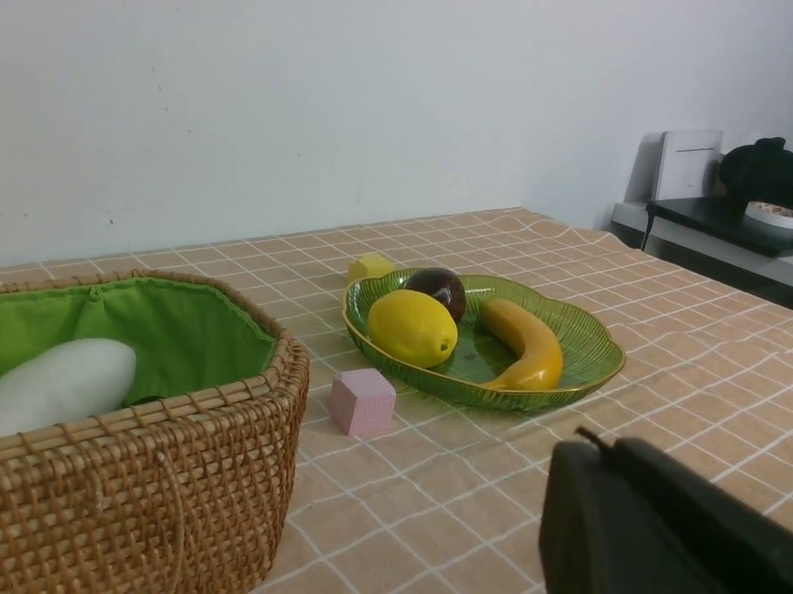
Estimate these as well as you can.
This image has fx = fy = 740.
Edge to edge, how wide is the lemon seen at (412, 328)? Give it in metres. 0.078 m.
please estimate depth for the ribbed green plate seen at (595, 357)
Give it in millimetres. 644 mm.
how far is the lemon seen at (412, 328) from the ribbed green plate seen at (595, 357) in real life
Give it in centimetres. 16.4 cm.
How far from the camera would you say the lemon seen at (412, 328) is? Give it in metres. 0.620 m.
